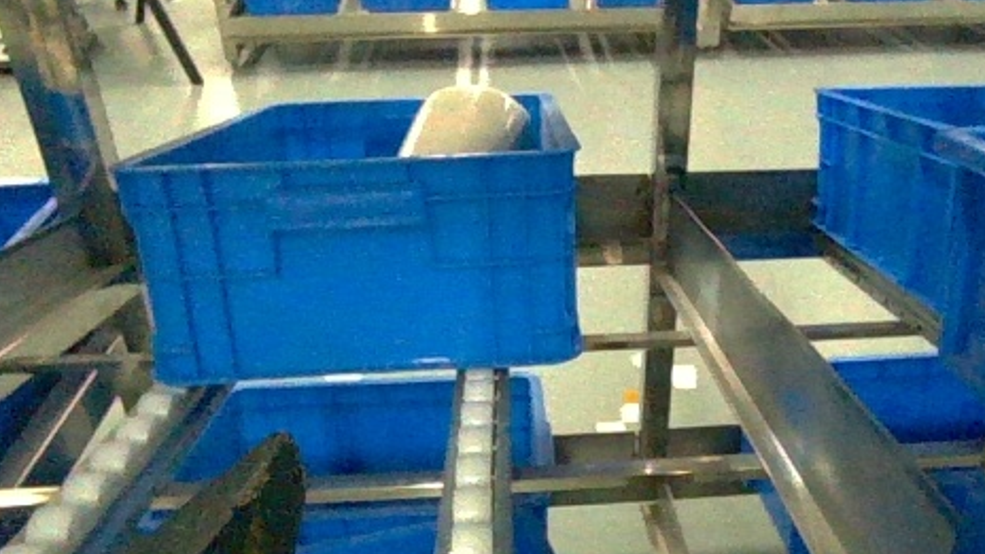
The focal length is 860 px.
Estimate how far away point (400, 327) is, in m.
0.62
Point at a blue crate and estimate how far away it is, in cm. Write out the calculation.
Pixel: (304, 251)
Edges: (141, 250), (573, 224)
Apparent size = √((573 − 141)² + (250 − 224)²) = 433 px
Real size ≈ 29.7 cm
Distance = focal length × real size ÷ apparent size = 860 × 29.7 ÷ 433 = 59.0 cm
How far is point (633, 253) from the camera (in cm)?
101.6
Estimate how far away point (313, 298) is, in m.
0.61
